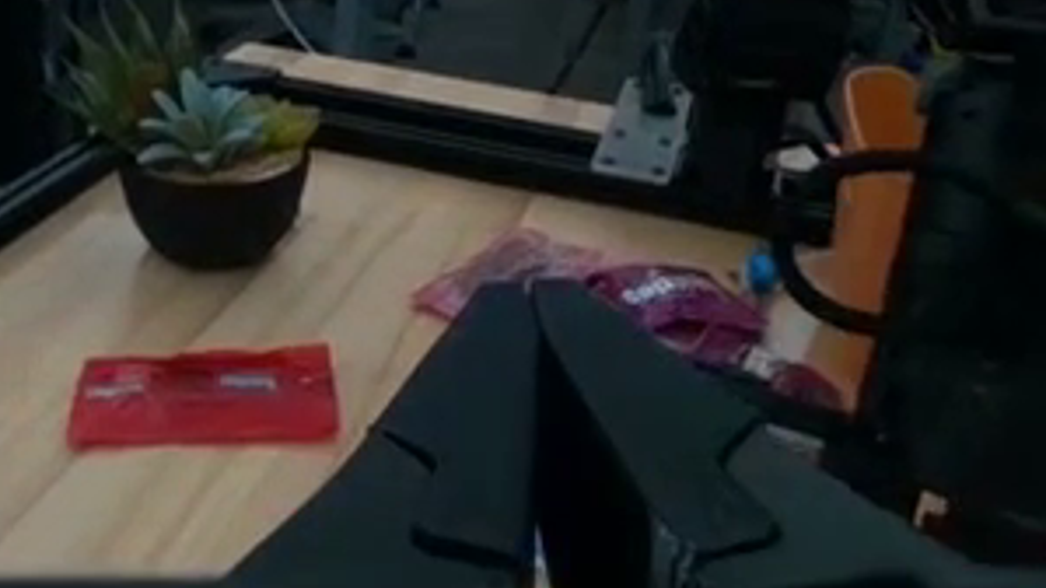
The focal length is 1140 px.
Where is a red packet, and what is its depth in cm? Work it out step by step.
Location: (204, 397)
Endpoints: (76, 406), (335, 391)
Apparent size = √((335 − 76)² + (406 − 391)²) = 259 px
Actual size ≈ 11.0 cm
Distance = focal length × actual size / apparent size = 1140 × 11.0 / 259 = 48.4 cm
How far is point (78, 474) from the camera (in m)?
0.441
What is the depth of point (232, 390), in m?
0.493
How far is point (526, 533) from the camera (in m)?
0.063
